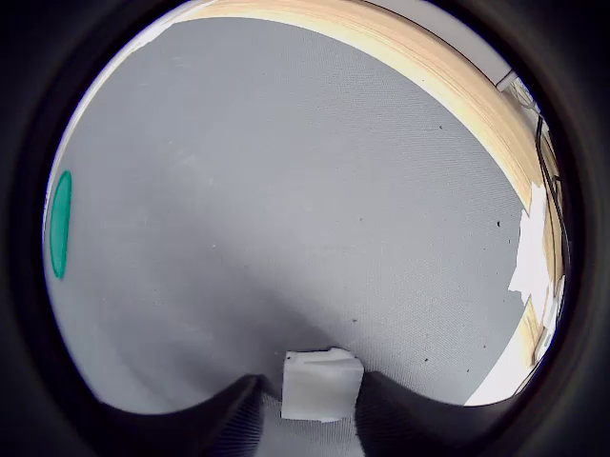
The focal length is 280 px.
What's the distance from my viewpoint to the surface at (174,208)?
Looks like 83 millimeters.
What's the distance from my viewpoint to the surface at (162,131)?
Looks like 86 millimeters.
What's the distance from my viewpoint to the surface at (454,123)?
Looks like 89 millimeters.
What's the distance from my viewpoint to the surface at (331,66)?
Looks like 90 millimeters.
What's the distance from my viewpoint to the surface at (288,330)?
Looks like 81 millimeters.
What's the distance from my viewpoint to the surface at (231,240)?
Looks like 83 millimeters.
